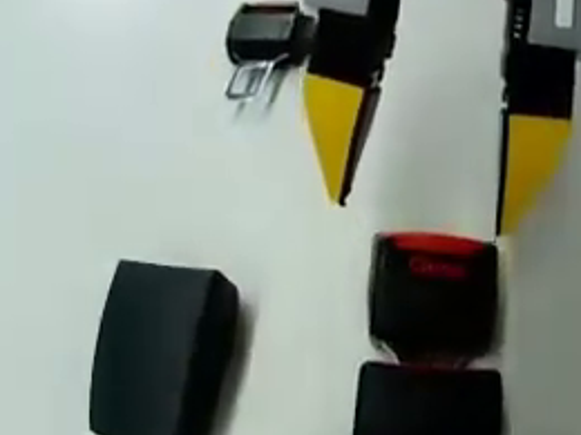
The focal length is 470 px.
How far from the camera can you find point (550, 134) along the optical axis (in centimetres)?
13.2

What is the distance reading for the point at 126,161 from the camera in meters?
0.263

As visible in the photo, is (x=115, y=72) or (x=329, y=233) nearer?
(x=329, y=233)

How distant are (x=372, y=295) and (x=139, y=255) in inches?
4.61

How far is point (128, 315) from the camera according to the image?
174mm

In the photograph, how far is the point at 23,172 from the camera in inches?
10.92

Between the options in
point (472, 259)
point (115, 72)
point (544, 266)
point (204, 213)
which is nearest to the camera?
point (472, 259)

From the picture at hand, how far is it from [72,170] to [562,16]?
0.264 meters

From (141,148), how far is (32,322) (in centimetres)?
11.6

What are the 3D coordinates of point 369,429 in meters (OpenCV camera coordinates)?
(0.025, 0.068, 0.139)

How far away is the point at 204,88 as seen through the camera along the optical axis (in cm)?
28.5

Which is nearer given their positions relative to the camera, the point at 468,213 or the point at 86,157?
the point at 468,213

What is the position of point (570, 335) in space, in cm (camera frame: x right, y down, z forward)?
(11.7, 4.9, 17.0)

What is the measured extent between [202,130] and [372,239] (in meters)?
0.119

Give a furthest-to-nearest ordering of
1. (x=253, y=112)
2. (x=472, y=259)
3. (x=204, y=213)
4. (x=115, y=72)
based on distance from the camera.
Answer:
1. (x=115, y=72)
2. (x=253, y=112)
3. (x=204, y=213)
4. (x=472, y=259)

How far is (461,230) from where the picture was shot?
0.205m

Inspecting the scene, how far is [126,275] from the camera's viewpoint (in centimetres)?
18.3

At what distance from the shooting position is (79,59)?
338mm

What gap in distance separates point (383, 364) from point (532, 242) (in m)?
0.099

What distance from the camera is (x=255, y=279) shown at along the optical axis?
208mm

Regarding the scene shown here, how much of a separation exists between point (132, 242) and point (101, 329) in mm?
66

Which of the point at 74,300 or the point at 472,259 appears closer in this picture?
the point at 472,259

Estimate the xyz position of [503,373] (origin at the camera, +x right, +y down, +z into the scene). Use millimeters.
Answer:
(84, 62, 167)
